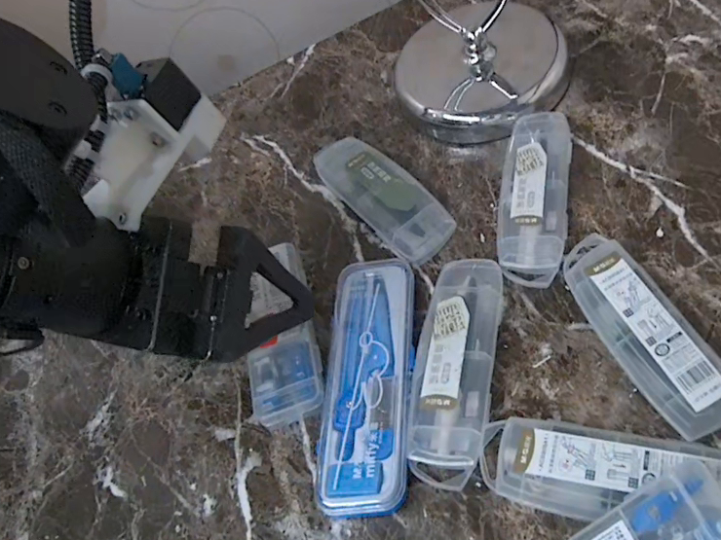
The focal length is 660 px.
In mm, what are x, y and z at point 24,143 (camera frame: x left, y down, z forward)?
(116, -41, 271)

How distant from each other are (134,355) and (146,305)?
137mm

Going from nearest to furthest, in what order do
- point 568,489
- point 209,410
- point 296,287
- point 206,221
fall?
point 568,489 < point 296,287 < point 209,410 < point 206,221

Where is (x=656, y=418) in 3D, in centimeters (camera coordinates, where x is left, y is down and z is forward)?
(-16.7, 7.8, 33.8)

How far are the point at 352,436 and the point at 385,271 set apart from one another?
111mm

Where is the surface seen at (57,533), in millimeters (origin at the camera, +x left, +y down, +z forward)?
(172, 148, 425)

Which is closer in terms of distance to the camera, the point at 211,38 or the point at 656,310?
the point at 656,310

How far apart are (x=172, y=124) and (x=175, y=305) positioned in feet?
0.302

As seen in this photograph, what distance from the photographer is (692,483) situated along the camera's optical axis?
0.911 ft

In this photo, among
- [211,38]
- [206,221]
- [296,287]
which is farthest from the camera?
[211,38]

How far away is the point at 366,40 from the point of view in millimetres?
624

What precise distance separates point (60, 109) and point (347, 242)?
23.1 centimetres

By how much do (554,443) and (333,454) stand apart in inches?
4.88

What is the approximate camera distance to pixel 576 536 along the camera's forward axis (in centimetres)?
28.9

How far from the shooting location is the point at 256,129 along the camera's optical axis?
0.593 meters

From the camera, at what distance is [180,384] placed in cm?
46.0

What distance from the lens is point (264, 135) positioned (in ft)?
1.921

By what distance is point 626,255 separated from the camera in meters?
0.382

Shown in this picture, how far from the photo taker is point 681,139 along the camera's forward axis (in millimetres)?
444

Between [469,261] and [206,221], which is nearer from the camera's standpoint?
[469,261]

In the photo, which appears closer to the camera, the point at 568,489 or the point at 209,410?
the point at 568,489

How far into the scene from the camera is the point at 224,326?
36.1 centimetres

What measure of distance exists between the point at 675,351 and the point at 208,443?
286 millimetres
